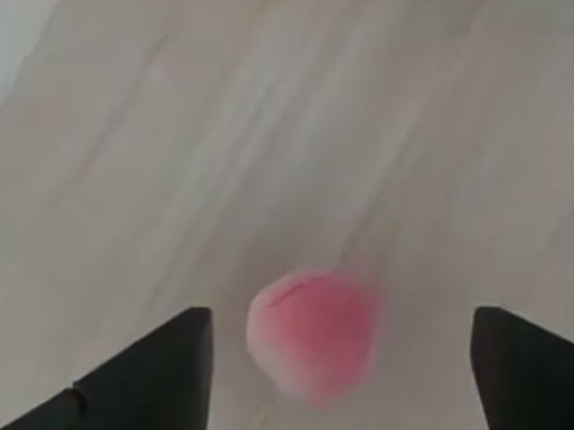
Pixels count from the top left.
Does the gap between the lens and the surface at <361, 25> exceed 26 centimetres? Write 1 for yes and 0 for no. -> 0
Need to know the nearer one: the surface at <525, 329> or the surface at <177, 93>. -> the surface at <525, 329>
Depth reading at the surface at <37, 292>? -> about 15.6 centimetres
what is distance of the surface at <192, 319> to the camera -> about 10.0 centimetres
